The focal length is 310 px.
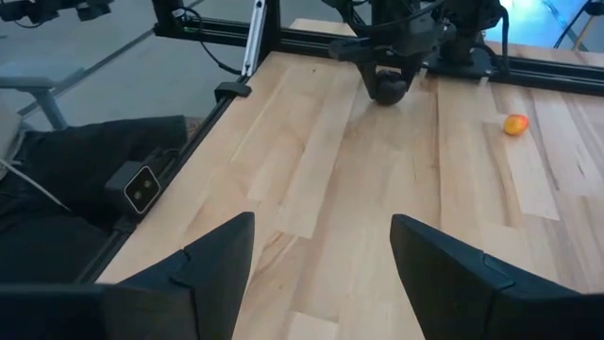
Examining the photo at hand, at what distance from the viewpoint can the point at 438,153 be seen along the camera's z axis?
0.436 meters

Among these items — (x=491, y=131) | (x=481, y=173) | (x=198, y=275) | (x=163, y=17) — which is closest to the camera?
(x=198, y=275)

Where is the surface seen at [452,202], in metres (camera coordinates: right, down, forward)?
(0.188, 0.037, 0.376)

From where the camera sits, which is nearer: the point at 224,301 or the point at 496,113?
the point at 224,301

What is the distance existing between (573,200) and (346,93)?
0.351 metres

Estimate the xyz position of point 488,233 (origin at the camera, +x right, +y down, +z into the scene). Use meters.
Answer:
(0.214, 0.069, 0.345)

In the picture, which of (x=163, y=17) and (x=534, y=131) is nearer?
(x=534, y=131)

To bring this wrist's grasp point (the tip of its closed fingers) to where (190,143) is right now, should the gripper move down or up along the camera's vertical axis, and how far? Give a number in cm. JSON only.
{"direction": "up", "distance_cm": 6.2}

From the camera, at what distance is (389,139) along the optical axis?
45.7 centimetres

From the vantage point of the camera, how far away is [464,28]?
51.5cm

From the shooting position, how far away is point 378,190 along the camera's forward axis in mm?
389

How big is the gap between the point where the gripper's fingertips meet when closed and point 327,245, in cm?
23.5

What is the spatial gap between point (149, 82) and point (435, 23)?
2.003 m

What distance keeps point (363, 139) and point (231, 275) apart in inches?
15.74

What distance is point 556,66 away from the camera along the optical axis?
22.36 inches

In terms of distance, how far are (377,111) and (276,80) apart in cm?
19.7

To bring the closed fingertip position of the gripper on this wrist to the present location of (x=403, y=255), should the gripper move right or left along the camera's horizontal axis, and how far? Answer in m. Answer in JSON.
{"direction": "right", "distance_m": 0.022}

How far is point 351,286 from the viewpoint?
304 mm

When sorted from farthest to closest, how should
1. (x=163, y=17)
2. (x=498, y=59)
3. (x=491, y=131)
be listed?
(x=163, y=17)
(x=498, y=59)
(x=491, y=131)

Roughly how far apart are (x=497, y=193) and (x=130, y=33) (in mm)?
2916

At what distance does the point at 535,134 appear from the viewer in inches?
18.37

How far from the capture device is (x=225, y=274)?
7.6 cm

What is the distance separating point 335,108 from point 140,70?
205.9 cm

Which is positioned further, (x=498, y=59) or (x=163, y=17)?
(x=163, y=17)

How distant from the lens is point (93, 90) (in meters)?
1.926

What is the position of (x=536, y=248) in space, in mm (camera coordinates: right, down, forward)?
(260, 83, 332)

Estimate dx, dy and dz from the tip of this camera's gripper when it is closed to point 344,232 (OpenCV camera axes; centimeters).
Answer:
(4.0, 4.9, 23.7)
